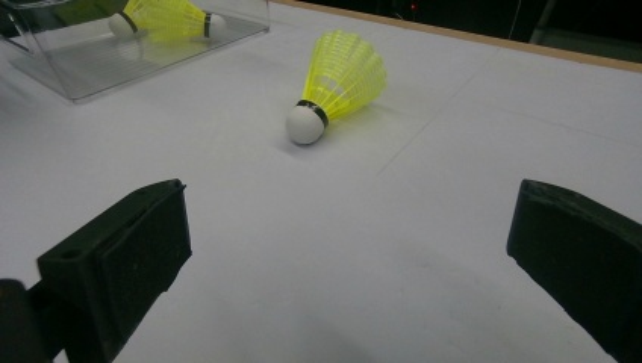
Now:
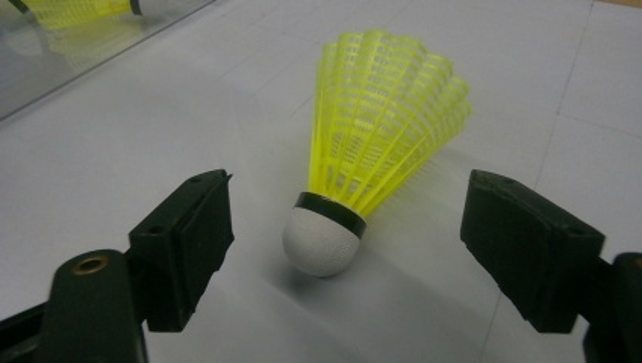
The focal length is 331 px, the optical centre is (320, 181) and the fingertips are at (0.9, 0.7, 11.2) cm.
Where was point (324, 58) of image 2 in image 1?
[314, 47]
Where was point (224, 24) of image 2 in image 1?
[260, 46]
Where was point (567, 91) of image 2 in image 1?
[464, 87]
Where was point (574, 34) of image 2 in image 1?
[481, 62]
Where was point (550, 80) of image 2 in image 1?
[456, 82]
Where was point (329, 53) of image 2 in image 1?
[316, 44]
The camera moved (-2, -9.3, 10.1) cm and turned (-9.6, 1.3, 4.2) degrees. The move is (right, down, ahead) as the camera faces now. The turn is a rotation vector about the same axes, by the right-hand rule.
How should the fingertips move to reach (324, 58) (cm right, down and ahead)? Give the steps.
In image 1: (314, 47)
Lens distortion: small
Corrected for the turn = (314, 47) rotated by (9.6, -1.3, -4.2) degrees = (293, -22)
Parallax in y = -22 - 58 = -80 px
Pixels from centre = -22 - 181 = -203 px
Depth = (focal length * move down - pixels from centre * move ahead) / parallax = (331 * (-9.3) - (-203) * 10.1) / (-80) = (-3078.3 - (-2050.3)) / (-80) = -1028 / (-80) = 12.8 cm
Right of the camera = (x - centre x) * depth / focal length = (324 - 320) * 12.8 / 331 = 0.2 cm
Down from the camera = (y - centre y) * depth / focal length = (58 - 181) * 12.8 / 331 = -4.8 cm
Offset = (right, down, depth) - fingertips = (0.2, -4.8, 12.8) - (0.9, 0.7, 11.2) = (-0.7, -5.5, 1.6) cm
Between the fingers? no
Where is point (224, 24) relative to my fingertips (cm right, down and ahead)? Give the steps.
In image 1: (260, 46)
Lens distortion: small
Corrected for the turn = (260, 46) rotated by (9.6, -1.3, -4.2) degrees = (234, -19)
Parallax in y = -19 - 24 = -43 px
Pixels from centre = -19 - 181 = -200 px
Depth = (focal length * move down - pixels from centre * move ahead) / parallax = (331 * (-9.3) - (-200) * 10.1) / (-43) = (-3078.3 - (-2020)) / (-43) = -1058.3 / (-43) = 24.6 cm
Right of the camera = (x - centre x) * depth / focal length = (224 - 320) * 24.6 / 331 = -7.1 cm
Down from the camera = (y - centre y) * depth / focal length = (24 - 181) * 24.6 / 331 = -11.7 cm
Offset = (right, down, depth) - fingertips = (-7.1, -11.7, 24.6) - (0.9, 0.7, 11.2) = (-8.0, -12.4, 13.4) cm
Between the fingers? no
